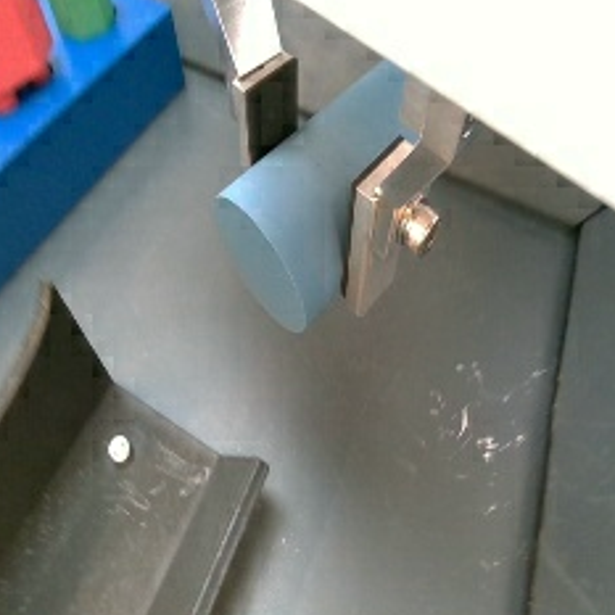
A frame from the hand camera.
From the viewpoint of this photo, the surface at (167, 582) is 17.7 cm away.
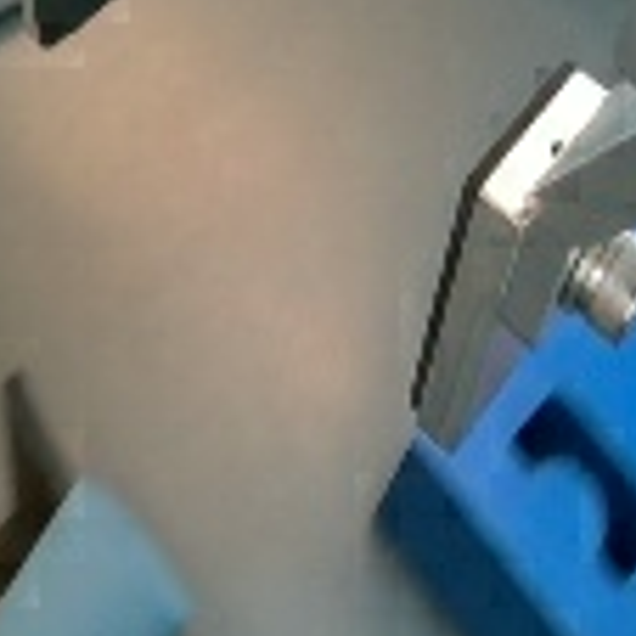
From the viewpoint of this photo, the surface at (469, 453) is 31.3 cm away.
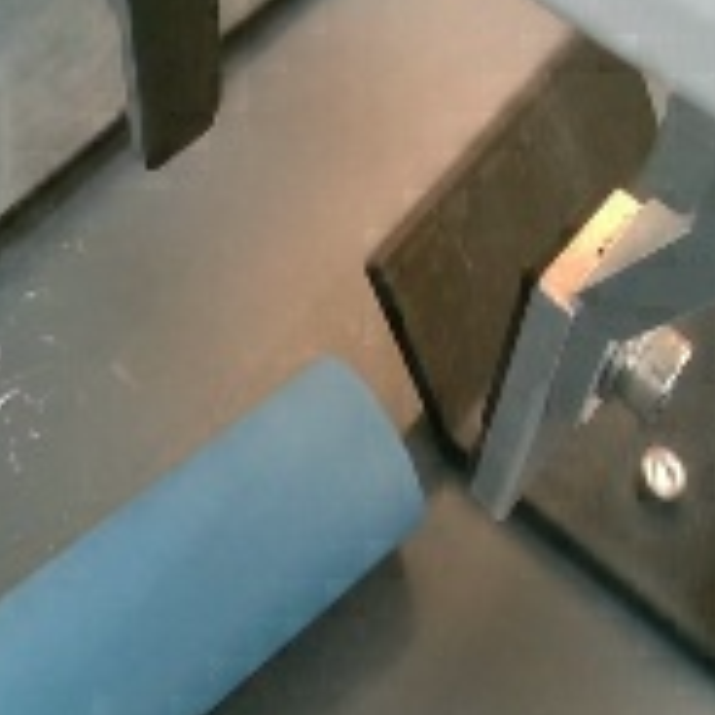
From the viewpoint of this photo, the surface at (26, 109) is 24.7 cm away.
